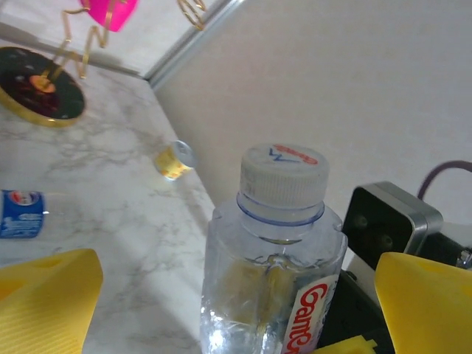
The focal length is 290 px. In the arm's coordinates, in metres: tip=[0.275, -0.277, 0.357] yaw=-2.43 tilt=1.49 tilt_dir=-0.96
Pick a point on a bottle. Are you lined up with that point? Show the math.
Bottle: pixel (273, 251)
Spot straight below the gripper: below the image
Gap right in the image ≈ 0.013 m
Gap up in the image ≈ 0.011 m
Image right, in the arm's axes = (cos(yaw), sin(yaw)) = (cos(-2.43), sin(-2.43)) = (-0.757, -0.653)
Image up, in the arm's axes = (-sin(yaw), cos(yaw)) = (0.653, -0.757)
Move = gap right · image right + gap up · image up = 0.013 · (-0.757, -0.653) + 0.011 · (0.653, -0.757) = (-0.003, -0.017) m
Target = tip + move = (0.275, -0.277) + (-0.003, -0.017) = (0.272, -0.294) m
Length of the move = √((-0.003)² + (-0.017)²) = 0.017 m
Lined up (within 0.02 m)? 0.017 < 0.02, so yes
